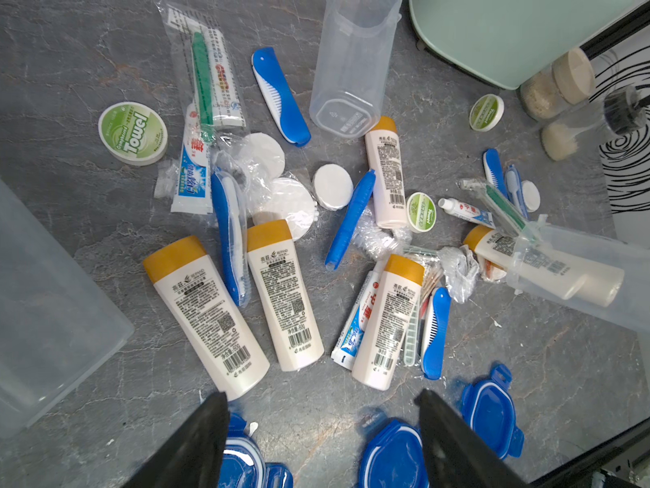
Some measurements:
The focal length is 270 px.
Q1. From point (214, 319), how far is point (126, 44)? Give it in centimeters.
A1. 22.9

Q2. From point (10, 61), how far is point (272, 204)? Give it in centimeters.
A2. 20.8

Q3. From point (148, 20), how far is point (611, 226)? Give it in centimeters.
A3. 81.8

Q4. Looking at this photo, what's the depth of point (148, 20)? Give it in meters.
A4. 0.241

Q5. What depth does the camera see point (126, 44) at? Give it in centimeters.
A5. 23.0

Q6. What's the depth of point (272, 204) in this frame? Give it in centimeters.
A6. 25.1

